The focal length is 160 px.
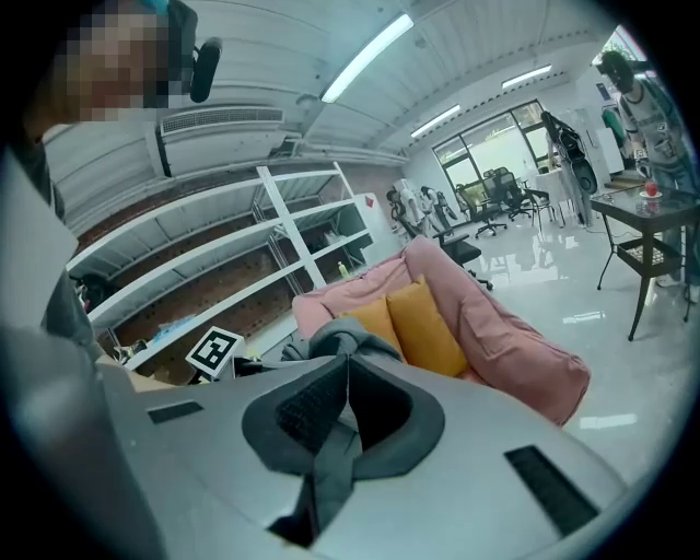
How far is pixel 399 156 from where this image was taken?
3.80 m

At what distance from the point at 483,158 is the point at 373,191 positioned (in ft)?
11.16

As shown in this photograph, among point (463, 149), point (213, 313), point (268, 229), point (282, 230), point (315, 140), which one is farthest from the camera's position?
point (463, 149)

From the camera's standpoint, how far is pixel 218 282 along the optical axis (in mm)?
1521

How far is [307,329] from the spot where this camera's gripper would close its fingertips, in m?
0.51

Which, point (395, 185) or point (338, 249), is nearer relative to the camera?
point (338, 249)

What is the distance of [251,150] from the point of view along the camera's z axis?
1.58 meters

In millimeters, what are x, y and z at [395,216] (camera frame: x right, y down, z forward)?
(478, -647, 1616)

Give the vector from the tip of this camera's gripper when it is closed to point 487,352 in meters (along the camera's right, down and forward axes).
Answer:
(0.387, 0.152, 0.249)

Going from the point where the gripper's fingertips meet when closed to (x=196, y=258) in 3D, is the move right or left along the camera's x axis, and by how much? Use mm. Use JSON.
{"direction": "left", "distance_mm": 1145}

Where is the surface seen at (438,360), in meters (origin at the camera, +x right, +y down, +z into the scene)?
(0.274, 0.252, 0.444)

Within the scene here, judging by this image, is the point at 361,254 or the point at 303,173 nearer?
the point at 303,173

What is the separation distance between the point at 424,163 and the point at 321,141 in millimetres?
3374

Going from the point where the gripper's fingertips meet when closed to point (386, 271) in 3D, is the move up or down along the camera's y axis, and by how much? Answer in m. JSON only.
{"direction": "up", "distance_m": 0.081}

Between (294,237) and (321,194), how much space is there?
1.46 meters

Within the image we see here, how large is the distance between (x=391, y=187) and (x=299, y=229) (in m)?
3.12

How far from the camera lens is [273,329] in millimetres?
1493

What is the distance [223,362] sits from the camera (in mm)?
159

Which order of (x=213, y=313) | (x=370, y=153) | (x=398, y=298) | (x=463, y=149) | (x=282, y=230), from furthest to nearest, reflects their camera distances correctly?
(x=463, y=149)
(x=370, y=153)
(x=282, y=230)
(x=213, y=313)
(x=398, y=298)

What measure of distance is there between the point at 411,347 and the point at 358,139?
4.04 meters

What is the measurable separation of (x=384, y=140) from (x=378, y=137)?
0.16m

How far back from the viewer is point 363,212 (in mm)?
2111

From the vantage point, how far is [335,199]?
2.71 meters

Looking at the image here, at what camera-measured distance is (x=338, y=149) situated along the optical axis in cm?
237.5

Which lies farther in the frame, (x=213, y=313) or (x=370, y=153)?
(x=370, y=153)

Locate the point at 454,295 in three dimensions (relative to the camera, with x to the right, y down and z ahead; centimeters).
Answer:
(35.9, 5.9, 50.7)

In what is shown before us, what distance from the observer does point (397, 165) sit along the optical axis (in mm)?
4374
